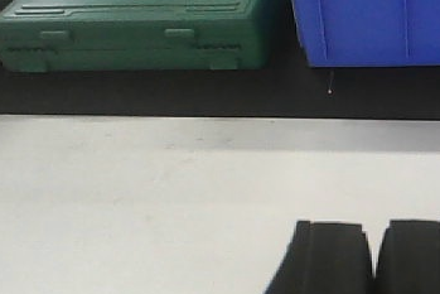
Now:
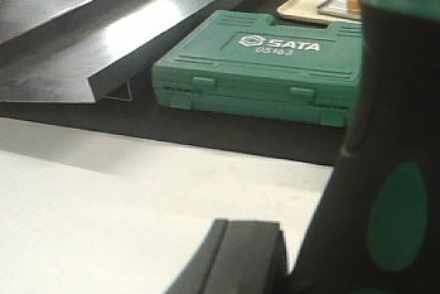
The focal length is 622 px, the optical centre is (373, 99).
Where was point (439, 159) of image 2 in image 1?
moved
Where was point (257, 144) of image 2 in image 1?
[137, 103]
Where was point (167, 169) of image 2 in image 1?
[25, 148]
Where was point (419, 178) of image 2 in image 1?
moved
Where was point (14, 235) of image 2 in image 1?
out of view
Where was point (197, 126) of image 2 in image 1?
[59, 91]
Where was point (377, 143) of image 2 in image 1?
moved
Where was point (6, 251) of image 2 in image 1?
out of view
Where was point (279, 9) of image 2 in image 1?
out of view
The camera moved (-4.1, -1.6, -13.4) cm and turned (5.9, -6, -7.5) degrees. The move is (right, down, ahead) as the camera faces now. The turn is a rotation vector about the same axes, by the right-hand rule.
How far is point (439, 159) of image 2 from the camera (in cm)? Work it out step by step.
Same point in image 1: it moved, so can't triangulate
Depth ~ 9.6 cm
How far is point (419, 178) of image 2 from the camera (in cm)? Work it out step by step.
Same point in image 1: it moved, so can't triangulate
Depth ~ 9.5 cm
